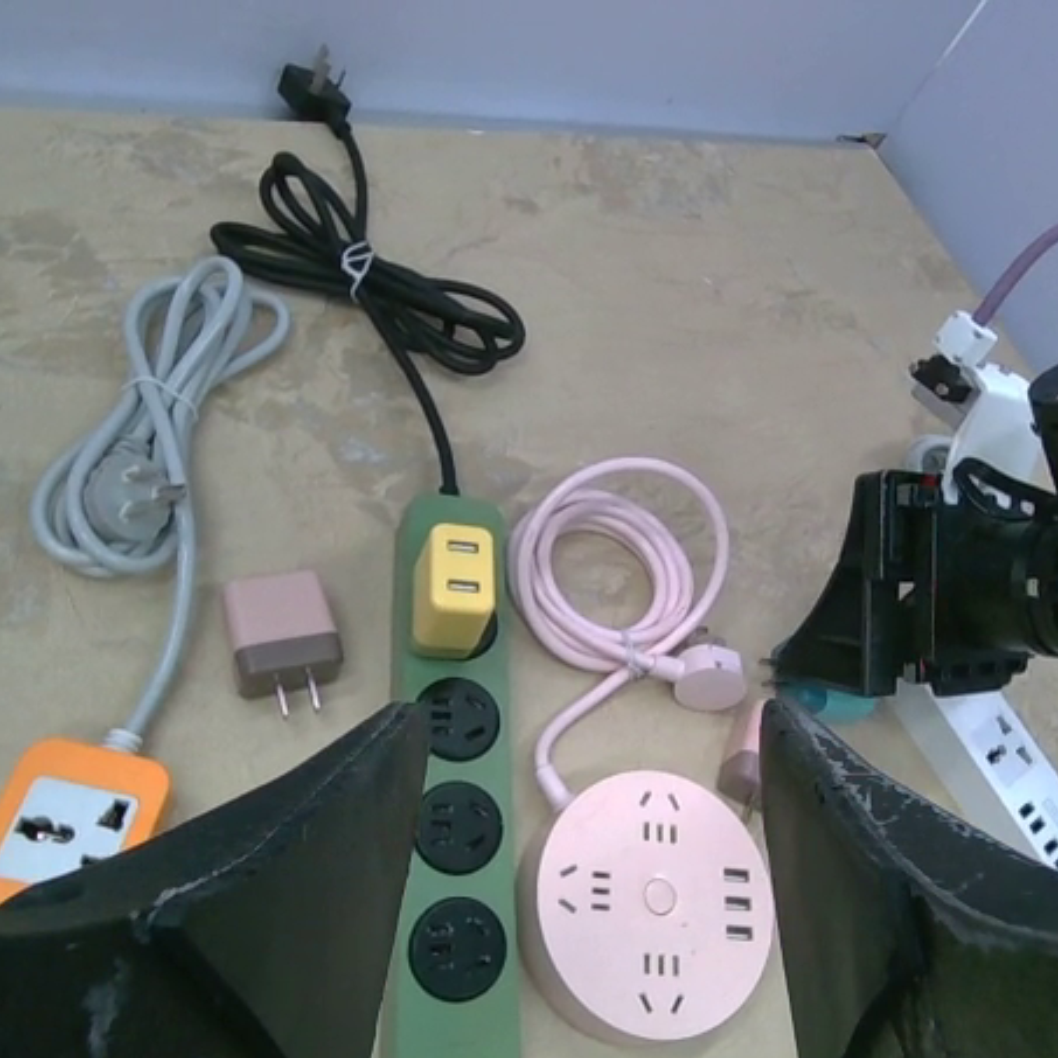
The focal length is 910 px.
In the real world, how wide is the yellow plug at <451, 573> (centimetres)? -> The real-world width of the yellow plug at <451, 573> is close to 3.2 cm.
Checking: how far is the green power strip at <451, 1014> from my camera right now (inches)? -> The green power strip at <451, 1014> is at a depth of 12.7 in.
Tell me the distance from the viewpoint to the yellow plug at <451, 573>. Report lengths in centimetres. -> The yellow plug at <451, 573> has a depth from the camera of 35.5 cm.
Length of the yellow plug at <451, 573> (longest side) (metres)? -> The maximum extent of the yellow plug at <451, 573> is roughly 0.056 m.
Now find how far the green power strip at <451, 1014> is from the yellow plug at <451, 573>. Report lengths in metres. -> A string stretched from the yellow plug at <451, 573> to the green power strip at <451, 1014> would measure 0.161 m.
